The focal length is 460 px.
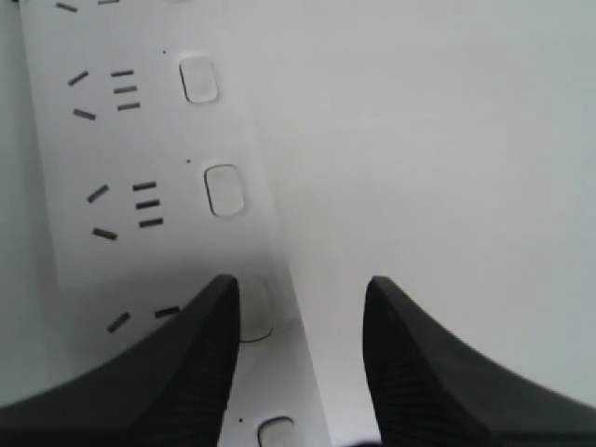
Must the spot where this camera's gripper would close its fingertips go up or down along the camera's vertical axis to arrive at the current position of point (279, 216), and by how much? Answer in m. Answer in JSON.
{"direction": "up", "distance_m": 0.029}

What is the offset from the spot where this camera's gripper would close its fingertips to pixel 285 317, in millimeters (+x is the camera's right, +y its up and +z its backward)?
(-5, -4, -33)

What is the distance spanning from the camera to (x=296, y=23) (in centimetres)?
20.9

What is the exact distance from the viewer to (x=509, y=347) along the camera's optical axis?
7.28 inches

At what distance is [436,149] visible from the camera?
0.202 m

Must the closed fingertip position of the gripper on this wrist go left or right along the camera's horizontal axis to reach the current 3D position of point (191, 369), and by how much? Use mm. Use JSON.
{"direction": "left", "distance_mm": 18}

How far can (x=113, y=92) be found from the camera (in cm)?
16.1

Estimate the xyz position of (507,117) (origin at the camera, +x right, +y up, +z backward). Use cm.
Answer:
(9.6, 4.0, -21.1)

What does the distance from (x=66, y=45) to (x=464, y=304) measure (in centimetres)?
17.8

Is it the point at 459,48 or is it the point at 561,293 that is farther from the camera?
the point at 459,48

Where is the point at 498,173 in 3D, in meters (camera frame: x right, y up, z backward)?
(0.089, 0.014, -0.203)

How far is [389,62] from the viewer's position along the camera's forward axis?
210 mm

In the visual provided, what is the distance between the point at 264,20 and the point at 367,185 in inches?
3.45

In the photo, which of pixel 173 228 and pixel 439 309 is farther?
pixel 439 309

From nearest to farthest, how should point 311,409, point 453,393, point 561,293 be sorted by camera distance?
point 453,393, point 311,409, point 561,293

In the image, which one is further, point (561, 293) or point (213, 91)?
point (561, 293)

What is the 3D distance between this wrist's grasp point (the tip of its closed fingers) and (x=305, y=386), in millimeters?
37

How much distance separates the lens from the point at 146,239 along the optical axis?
15.1 centimetres

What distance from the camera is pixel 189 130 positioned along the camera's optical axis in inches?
6.38

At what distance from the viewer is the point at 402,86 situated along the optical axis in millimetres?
208

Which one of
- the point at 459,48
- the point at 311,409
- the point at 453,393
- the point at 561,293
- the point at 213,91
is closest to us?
the point at 453,393

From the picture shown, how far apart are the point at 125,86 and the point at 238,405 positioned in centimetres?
11.3

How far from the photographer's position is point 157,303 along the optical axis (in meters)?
0.147

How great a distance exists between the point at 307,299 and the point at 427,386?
110 millimetres

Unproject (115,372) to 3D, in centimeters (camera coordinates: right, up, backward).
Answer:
(-2.7, -2.6, -7.0)

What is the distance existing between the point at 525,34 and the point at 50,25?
207mm

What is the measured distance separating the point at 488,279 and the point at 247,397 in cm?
11.0
